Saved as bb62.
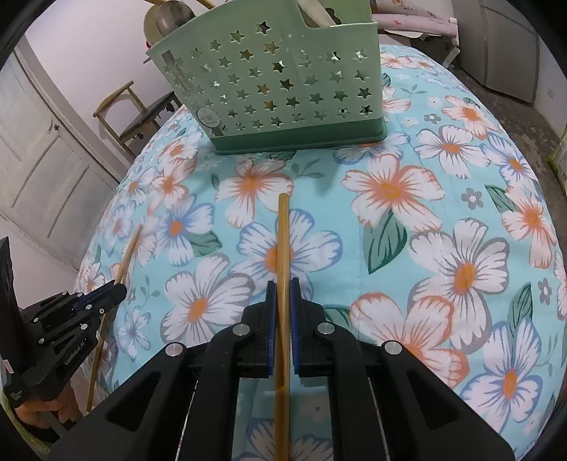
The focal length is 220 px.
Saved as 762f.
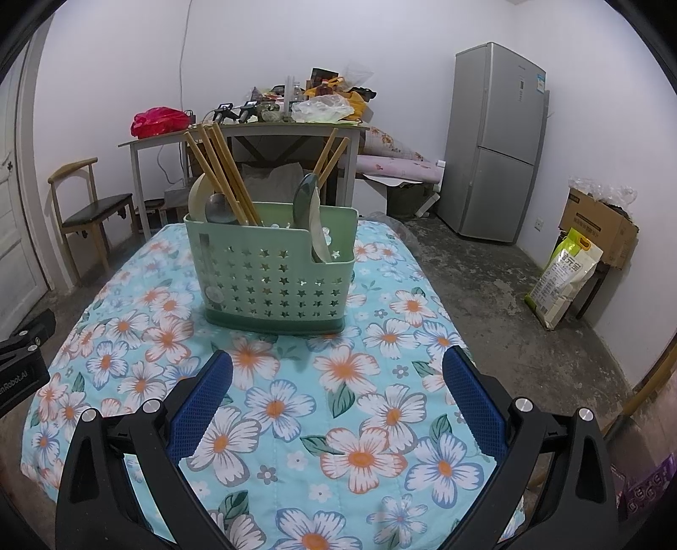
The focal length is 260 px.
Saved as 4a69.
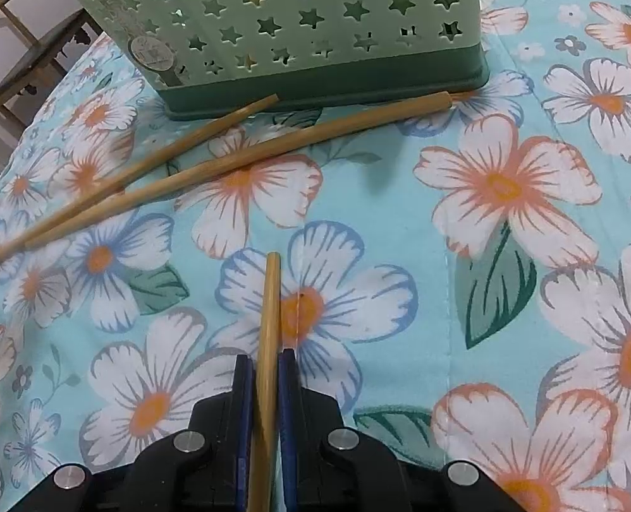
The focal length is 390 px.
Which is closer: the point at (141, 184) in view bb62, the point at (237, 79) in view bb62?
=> the point at (237, 79) in view bb62
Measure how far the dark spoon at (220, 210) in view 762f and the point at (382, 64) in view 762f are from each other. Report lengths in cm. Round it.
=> about 226 centimetres
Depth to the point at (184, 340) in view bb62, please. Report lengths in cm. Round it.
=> about 12 centimetres
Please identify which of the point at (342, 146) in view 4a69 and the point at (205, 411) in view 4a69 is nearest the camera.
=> the point at (205, 411) in view 4a69
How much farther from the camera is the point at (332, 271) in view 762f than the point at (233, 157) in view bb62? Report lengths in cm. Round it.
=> 7 centimetres
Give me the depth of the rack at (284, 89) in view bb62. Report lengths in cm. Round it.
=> about 14 centimetres
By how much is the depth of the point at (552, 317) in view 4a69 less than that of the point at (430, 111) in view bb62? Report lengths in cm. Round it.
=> 5 centimetres
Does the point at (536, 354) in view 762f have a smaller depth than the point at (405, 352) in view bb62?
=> no
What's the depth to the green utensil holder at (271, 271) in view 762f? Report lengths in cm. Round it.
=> about 26 centimetres
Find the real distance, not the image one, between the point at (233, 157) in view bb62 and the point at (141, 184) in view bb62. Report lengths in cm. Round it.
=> about 13 centimetres
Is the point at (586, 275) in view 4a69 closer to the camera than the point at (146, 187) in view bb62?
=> yes
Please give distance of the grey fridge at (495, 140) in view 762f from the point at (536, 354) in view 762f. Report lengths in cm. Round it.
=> about 146 centimetres
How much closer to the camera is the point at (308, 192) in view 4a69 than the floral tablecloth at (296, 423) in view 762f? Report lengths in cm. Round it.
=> 6 centimetres
